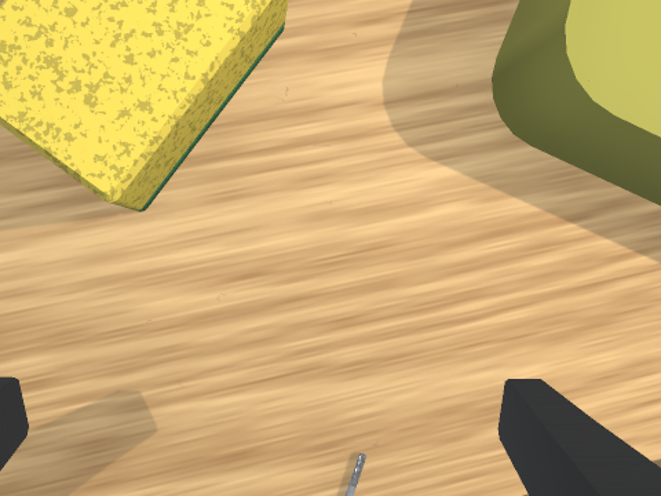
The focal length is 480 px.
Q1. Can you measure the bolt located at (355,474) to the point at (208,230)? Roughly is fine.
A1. 0.11 m

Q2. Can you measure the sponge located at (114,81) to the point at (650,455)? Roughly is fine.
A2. 0.24 m

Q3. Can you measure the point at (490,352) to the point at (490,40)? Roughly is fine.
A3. 0.12 m

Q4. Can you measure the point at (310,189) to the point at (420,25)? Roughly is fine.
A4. 0.08 m

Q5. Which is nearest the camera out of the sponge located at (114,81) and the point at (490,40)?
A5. the sponge located at (114,81)

